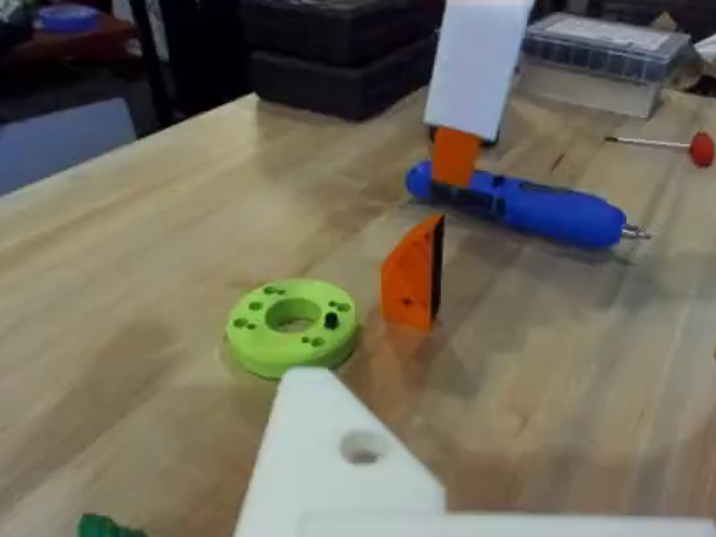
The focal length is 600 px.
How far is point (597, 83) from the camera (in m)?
0.798
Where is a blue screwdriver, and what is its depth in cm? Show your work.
Pixel: (564, 214)
Endpoints: (406, 176), (648, 236)
Size in pixels = √((648 - 406)² + (236 - 176)²) = 249 px
Real size ≈ 22.5 cm
Distance from the camera = focal length · real size / size in pixels = 600 · 22.5 / 249 = 54.2 cm
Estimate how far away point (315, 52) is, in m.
0.709
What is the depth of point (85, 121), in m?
1.432
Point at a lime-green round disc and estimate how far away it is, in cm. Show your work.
Pixel: (290, 324)
Endpoints: (227, 338), (356, 314)
Size in pixels = √((356 - 227)² + (338 - 314)²) = 131 px
Real size ≈ 8.5 cm
Distance from the camera = focal length · real size / size in pixels = 600 · 8.5 / 131 = 38.9 cm
